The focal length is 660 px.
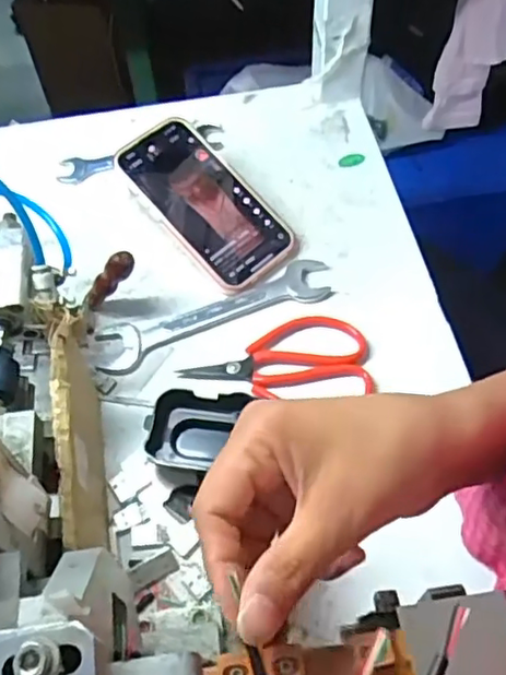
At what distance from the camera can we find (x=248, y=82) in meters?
0.992

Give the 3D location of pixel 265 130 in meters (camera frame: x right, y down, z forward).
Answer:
(0.011, -0.191, 0.598)

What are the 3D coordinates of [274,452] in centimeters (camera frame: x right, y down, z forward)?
(0.8, 4.3, 25.6)

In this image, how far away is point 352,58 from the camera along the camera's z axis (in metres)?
0.567

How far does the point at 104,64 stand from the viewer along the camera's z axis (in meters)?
1.504

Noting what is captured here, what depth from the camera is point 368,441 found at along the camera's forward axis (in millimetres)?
247

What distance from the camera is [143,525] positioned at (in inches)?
16.28

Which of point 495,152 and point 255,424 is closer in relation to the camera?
point 255,424

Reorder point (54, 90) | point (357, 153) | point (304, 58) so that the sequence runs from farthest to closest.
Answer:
point (54, 90) > point (304, 58) > point (357, 153)

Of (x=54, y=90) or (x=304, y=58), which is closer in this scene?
(x=304, y=58)

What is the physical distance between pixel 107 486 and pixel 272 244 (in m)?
0.216

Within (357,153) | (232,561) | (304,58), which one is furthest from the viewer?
(304,58)

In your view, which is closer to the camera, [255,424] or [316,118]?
[255,424]

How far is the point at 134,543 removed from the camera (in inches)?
16.08

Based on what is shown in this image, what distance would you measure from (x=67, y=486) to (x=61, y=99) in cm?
153.7

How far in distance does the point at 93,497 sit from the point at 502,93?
0.895m

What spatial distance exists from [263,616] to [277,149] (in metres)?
0.433

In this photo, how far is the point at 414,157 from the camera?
3.424 ft

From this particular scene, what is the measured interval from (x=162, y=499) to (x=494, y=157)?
0.888 metres

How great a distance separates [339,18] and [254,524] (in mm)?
421

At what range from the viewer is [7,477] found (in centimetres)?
26.9

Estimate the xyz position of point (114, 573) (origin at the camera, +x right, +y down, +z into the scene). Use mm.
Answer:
(-54, 91, 262)

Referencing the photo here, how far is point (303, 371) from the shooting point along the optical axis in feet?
1.519
